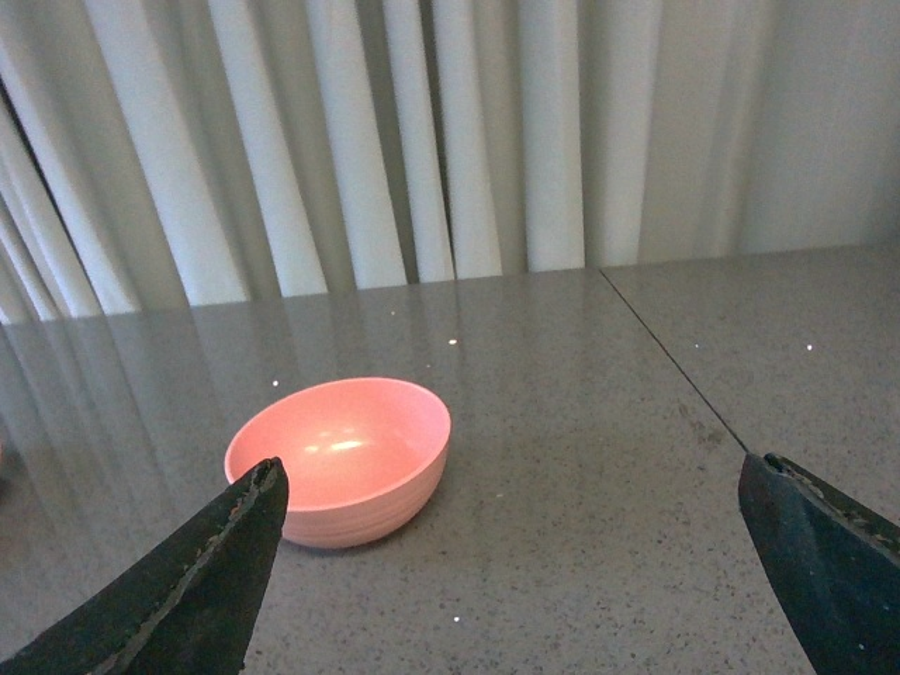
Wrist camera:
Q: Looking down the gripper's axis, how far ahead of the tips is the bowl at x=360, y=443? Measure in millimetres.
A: 240 mm
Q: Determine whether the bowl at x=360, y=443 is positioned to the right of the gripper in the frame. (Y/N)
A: N
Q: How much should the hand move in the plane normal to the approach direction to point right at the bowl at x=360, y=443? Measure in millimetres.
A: left by 74 mm; down by 196 mm
